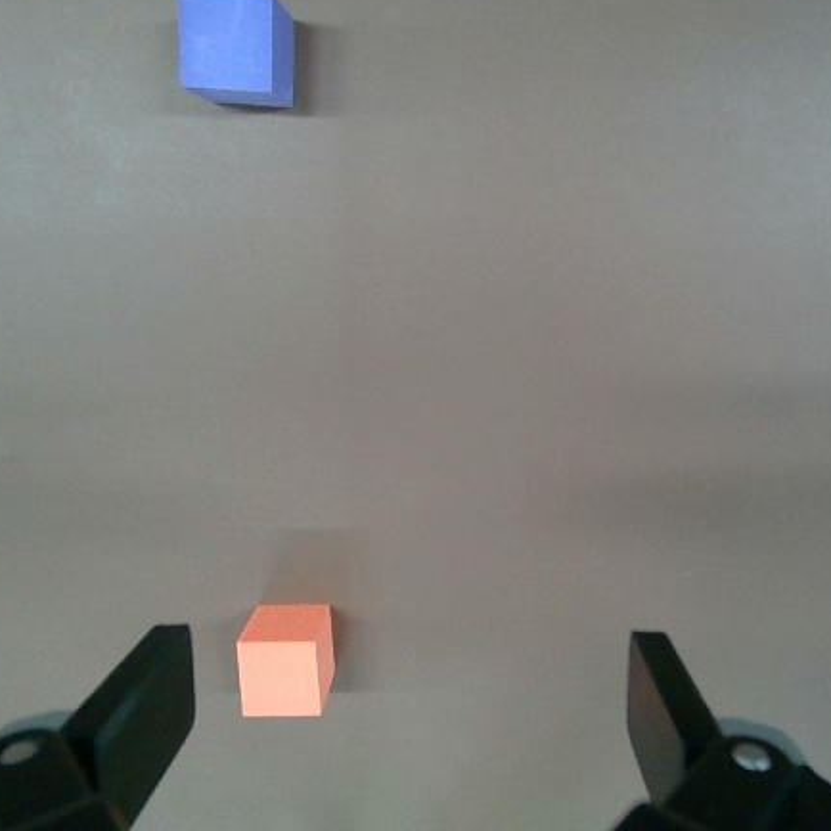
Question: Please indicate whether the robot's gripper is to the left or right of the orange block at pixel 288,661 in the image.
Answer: right

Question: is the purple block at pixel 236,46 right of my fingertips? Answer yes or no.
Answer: No.

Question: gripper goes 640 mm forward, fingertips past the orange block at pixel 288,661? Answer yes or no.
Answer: Yes.

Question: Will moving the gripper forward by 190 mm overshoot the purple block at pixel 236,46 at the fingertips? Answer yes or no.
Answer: No.

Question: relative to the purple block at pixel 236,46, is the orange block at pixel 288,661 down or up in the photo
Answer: down

